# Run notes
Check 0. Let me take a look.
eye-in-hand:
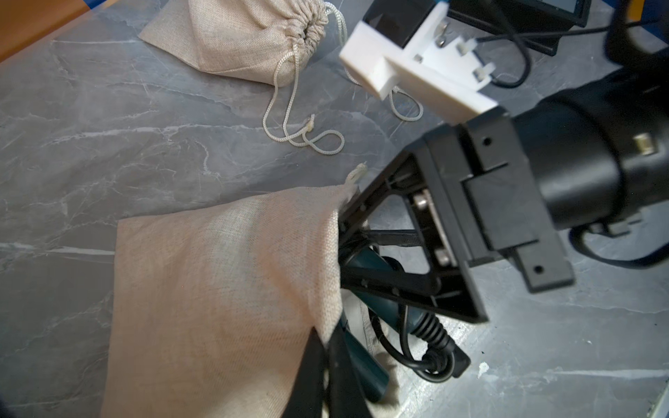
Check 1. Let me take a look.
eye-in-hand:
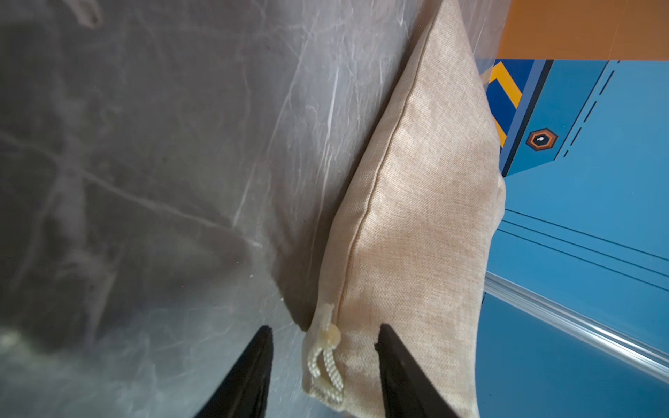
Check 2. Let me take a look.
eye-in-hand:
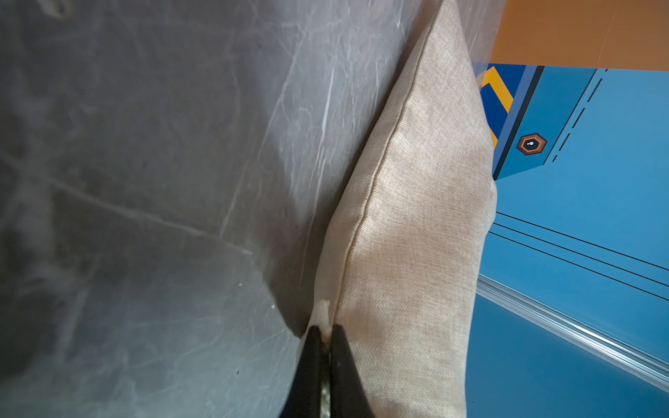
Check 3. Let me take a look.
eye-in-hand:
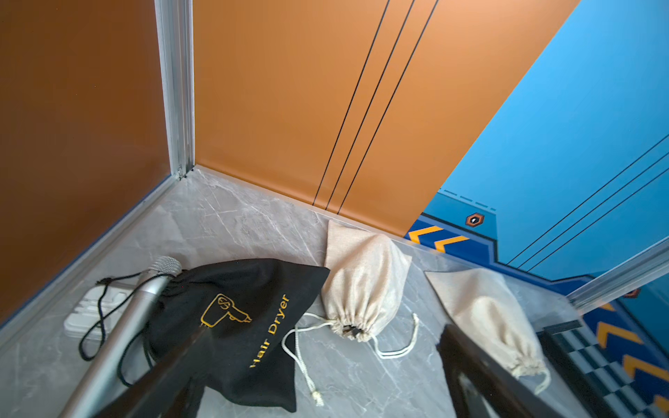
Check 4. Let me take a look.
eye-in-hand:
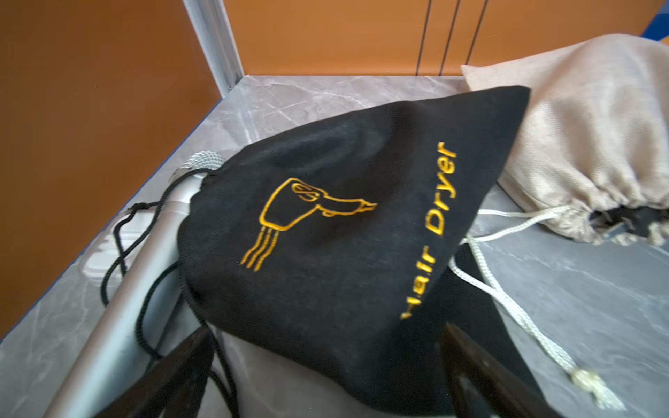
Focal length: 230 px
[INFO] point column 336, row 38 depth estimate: 0.384m
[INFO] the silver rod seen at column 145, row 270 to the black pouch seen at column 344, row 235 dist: 0.127m
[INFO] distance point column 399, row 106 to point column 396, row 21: 0.279m
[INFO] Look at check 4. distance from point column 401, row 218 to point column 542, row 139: 0.154m
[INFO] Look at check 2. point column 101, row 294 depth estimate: 0.069m
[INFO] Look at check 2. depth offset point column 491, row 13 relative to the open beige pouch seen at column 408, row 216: 0.163m
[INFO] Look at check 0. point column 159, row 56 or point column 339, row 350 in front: point column 339, row 350
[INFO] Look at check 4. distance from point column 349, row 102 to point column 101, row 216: 0.323m
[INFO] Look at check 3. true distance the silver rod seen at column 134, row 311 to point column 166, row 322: 0.049m
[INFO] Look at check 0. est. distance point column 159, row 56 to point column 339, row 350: 0.367m
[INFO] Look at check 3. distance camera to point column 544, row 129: 0.473m
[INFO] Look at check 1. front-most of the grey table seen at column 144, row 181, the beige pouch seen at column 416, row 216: the grey table
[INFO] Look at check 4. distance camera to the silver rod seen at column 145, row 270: 0.144m
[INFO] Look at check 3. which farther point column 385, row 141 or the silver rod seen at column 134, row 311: point column 385, row 141
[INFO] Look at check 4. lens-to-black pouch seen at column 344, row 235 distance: 0.108m
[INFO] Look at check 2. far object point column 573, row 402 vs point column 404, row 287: point column 573, row 402
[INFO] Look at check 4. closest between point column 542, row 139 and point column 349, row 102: point column 542, row 139
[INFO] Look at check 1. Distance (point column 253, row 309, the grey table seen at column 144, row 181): 0.084m
